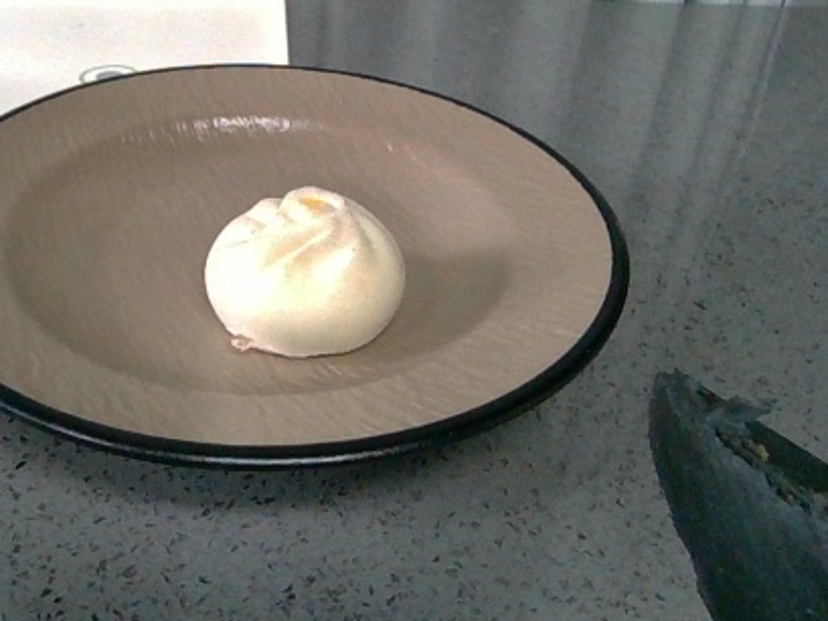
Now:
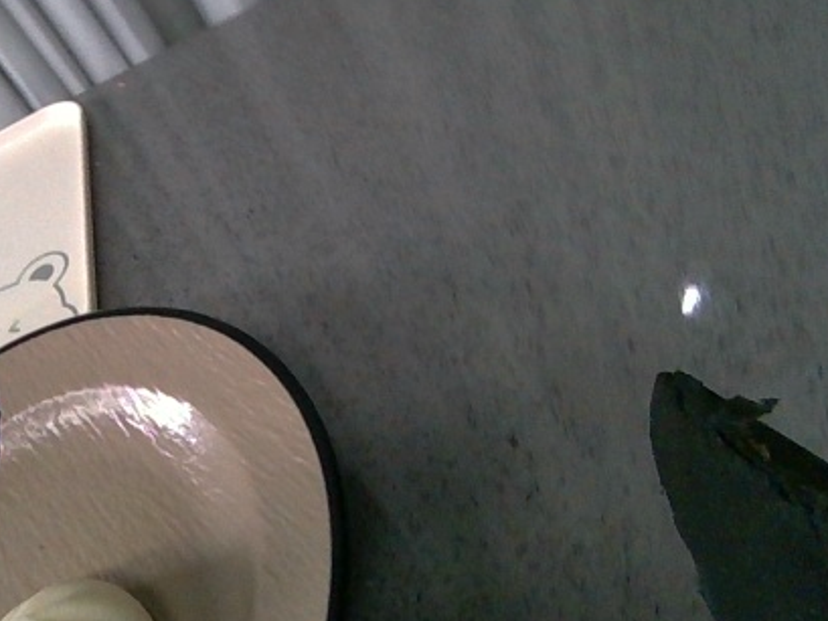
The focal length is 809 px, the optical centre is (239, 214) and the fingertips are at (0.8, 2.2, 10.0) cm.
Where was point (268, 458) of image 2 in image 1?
[527, 197]
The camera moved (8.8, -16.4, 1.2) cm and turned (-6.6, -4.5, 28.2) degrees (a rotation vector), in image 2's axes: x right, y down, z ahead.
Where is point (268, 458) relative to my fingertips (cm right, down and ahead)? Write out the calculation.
Same point in image 1: (527, 197)
Lens distortion: small
With the camera's turn undone = (527, 197) rotated by (6.6, 4.5, -28.2) degrees = (537, -53)
Parallax in y = -53 - 458 = -511 px
Pixels from centre = -53 - 214 = -267 px
Depth = (focal length * move down - pixels from centre * move ahead) / parallax = (809 * (-16.4) - (-267) * 1.2) / (-511) = (-13267.6 - (-320.4)) / (-511) = -12947.2 / (-511) = 25.3 cm
Right of the camera = (x - centre x) * depth / focal length = (268 - 239) * 25.3 / 809 = 0.9 cm
Down from the camera = (y - centre y) * depth / focal length = (458 - 214) * 25.3 / 809 = 7.6 cm
From the fingertips = (right, down, depth) - fingertips = (0.9, 7.6, 25.3) - (0.8, 2.2, 10.0) = (0.1, 5.4, 15.3) cm
Is that point where the fingertips would close? no
